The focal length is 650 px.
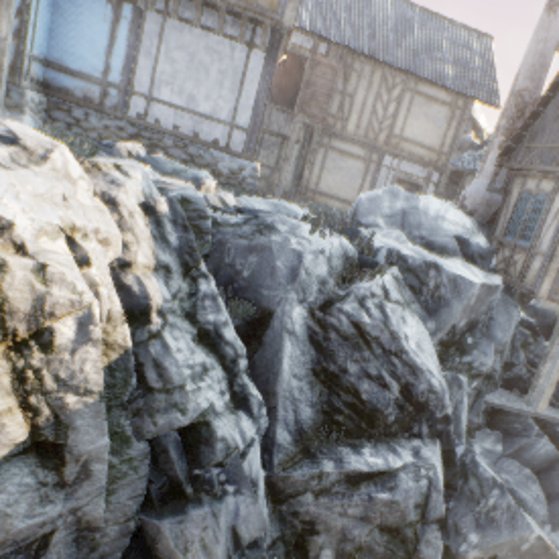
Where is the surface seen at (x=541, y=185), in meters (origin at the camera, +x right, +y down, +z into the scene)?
(7.17, -2.40, 17.96)

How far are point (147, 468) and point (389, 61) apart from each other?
22023mm

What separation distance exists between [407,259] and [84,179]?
25.8 ft

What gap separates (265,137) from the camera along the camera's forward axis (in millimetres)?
26856

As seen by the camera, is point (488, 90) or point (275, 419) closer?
point (275, 419)

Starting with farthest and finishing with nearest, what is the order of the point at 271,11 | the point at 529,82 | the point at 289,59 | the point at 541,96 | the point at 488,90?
the point at 289,59
the point at 488,90
the point at 529,82
the point at 541,96
the point at 271,11

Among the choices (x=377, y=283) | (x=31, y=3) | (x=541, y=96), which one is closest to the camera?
(x=377, y=283)

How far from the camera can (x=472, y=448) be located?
54.5 feet

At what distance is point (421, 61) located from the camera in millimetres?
27206

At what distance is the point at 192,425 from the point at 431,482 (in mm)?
5561

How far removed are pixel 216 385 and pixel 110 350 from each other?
1.80 meters

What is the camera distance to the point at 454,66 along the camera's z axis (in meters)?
27.9

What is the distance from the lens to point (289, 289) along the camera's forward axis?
35.8 ft

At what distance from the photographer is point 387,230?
53.0ft

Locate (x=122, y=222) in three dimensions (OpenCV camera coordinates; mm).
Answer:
(-1815, -578, 8231)

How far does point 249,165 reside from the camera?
55.7ft

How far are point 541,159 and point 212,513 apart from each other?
14.3 metres

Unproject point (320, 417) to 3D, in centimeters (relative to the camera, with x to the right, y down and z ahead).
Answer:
(74, 251, 1136)

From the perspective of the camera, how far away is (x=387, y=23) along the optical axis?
91.9ft

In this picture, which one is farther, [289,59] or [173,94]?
[289,59]

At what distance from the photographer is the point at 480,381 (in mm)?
16820

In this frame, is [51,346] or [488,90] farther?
[488,90]

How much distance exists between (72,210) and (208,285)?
2514mm
